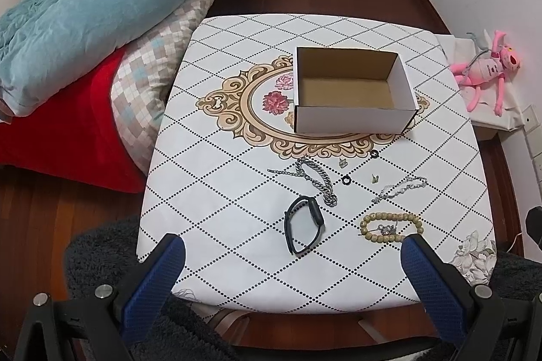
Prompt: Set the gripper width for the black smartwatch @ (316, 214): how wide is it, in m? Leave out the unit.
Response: 0.051

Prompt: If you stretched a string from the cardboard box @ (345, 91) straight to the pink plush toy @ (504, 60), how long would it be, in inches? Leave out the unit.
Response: 28.4

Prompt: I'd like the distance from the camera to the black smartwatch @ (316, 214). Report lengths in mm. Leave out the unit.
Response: 334

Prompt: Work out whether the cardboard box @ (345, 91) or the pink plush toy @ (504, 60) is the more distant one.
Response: pink plush toy

